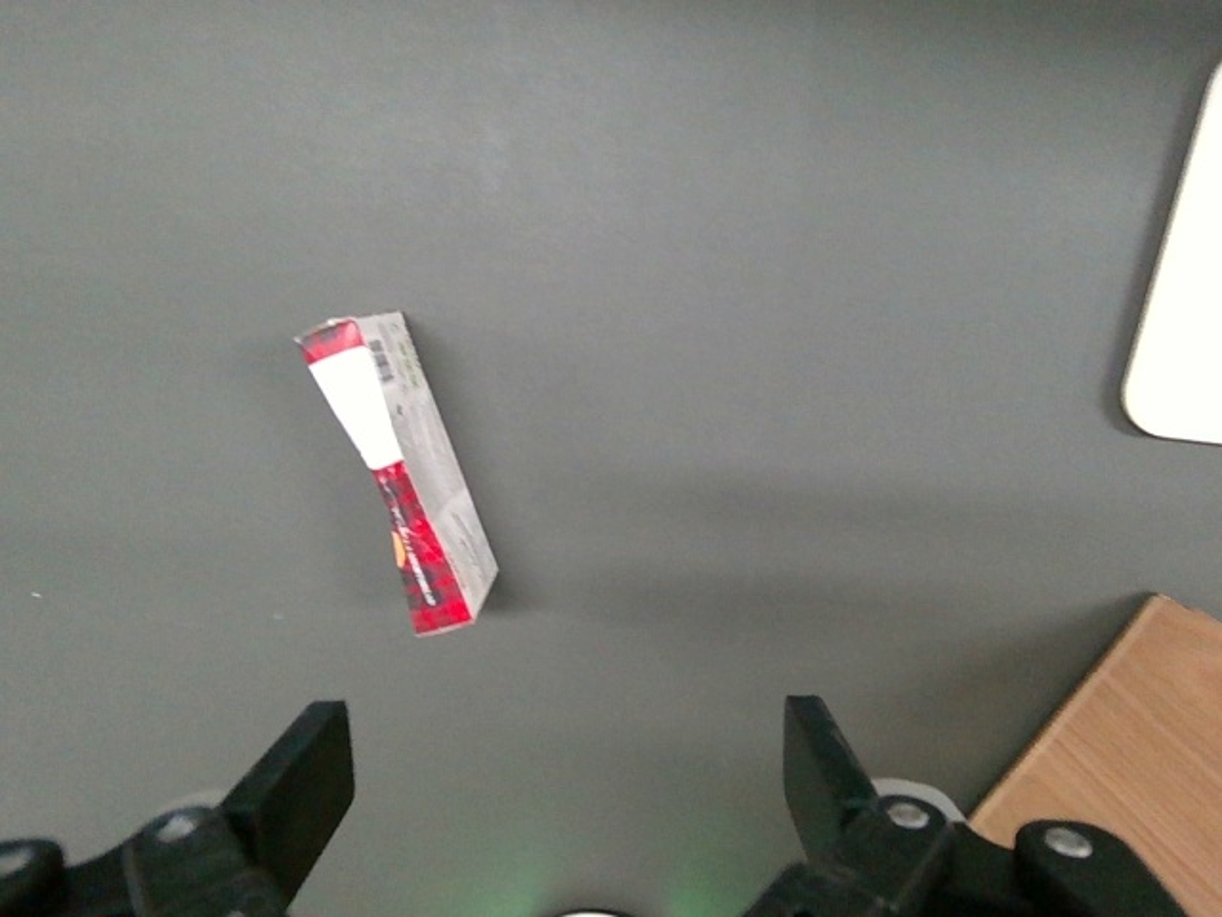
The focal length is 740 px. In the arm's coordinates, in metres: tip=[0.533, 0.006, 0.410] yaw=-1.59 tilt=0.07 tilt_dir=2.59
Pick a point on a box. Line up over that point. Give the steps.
Box: at (363, 362)
Spot straight below the gripper: (614, 418)
Error right in the image ≈ -0.154 m
Error up in the image ≈ 0.051 m
Image right, in the arm's axes = (cos(yaw), sin(yaw)) = (cos(-1.59), sin(-1.59)) = (-0.019, -1.000)
Image up, in the arm's axes = (-sin(yaw), cos(yaw)) = (1.000, -0.019)
Move = error right × image right + error up × image up = -0.154 × (-0.019, -1.000) + 0.051 × (1.000, -0.019) = (0.054, 0.153) m
Target = tip + move = (0.533, 0.006) + (0.054, 0.153) = (0.587, 0.159) m
Length of the move = √(0.054² + 0.153²) = 0.162 m
Lined up before the move (within 0.02 m)? 0.162 ≥ 0.02, so no
